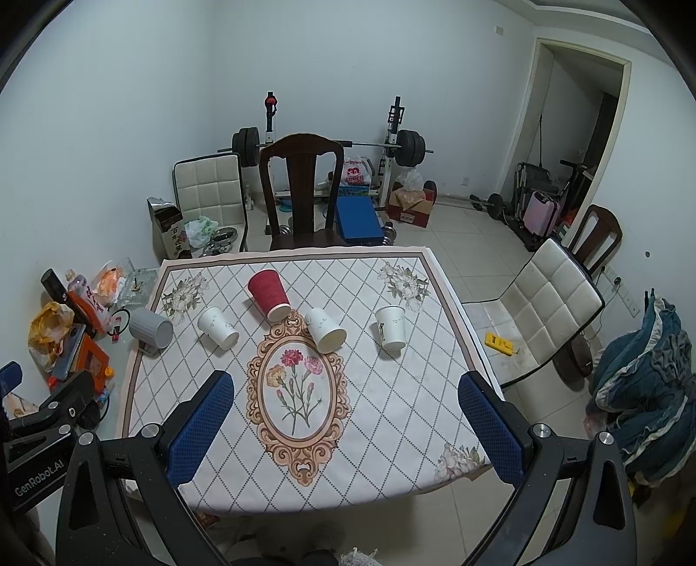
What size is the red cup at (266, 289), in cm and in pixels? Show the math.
Real size ≈ 13.1 cm
Opposite edges: (258, 272), (282, 319)
Apparent size = √((282 - 258)² + (319 - 272)²) = 53 px
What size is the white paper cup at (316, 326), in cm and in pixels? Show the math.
Real size ≈ 10.3 cm
Opposite edges: (305, 316), (338, 347)
Apparent size = √((338 - 305)² + (347 - 316)²) = 45 px
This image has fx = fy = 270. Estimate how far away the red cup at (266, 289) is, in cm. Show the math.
Distance = focal length · real size / apparent size = 270 · 13.1 / 53 = 66.7 cm
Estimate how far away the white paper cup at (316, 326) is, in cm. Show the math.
Distance = focal length · real size / apparent size = 270 · 10.3 / 45 = 61.8 cm
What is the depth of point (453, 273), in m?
1.96
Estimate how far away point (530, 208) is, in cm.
228.0
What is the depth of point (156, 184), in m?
1.03
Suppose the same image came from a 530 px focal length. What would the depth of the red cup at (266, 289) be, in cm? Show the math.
Distance = focal length · real size / apparent size = 530 · 13.1 / 53 = 131.0 cm
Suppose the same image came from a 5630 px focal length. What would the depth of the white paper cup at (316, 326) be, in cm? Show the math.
Distance = focal length · real size / apparent size = 5630 · 10.3 / 45 = 1288.6 cm
